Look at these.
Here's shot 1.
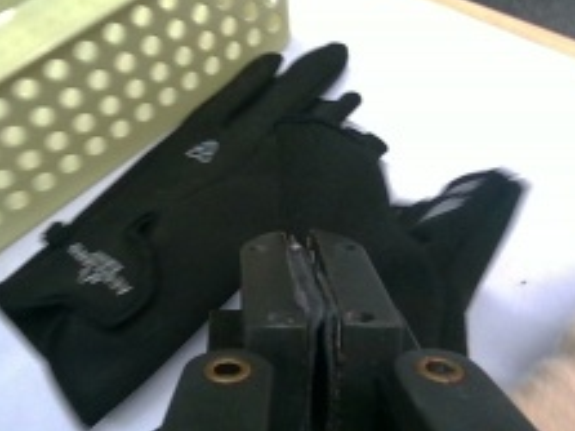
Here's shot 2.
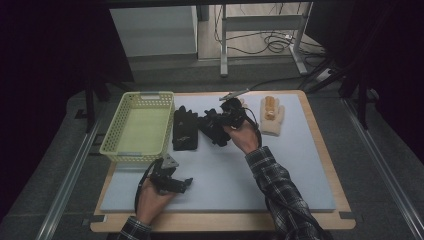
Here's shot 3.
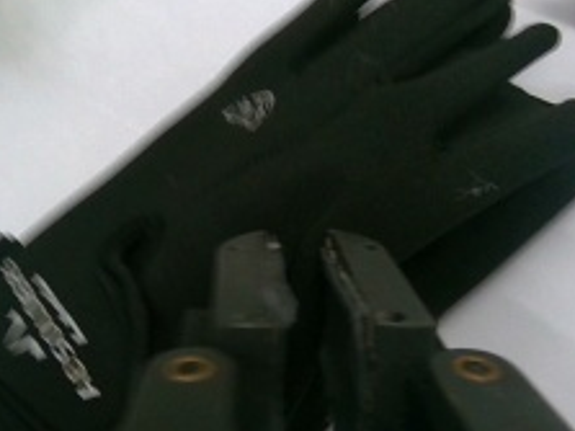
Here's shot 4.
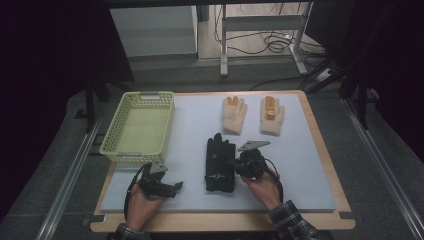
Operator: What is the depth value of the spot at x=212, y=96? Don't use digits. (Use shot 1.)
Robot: thirty-one centimetres
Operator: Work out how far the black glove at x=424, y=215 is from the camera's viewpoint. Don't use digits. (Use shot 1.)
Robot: twenty-four centimetres
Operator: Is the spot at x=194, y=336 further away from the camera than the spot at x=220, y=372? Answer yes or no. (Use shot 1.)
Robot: yes
